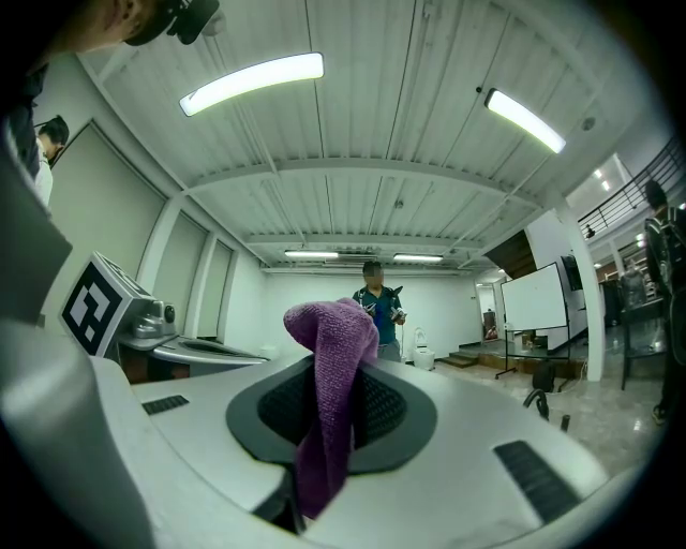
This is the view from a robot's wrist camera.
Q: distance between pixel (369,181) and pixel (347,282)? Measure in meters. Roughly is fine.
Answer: 2.95m
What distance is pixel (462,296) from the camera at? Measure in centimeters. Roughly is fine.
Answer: 432cm
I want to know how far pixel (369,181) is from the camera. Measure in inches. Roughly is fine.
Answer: 77in
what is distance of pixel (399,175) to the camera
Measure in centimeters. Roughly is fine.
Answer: 159cm
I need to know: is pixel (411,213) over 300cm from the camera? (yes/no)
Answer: no
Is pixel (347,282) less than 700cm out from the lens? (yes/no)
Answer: yes
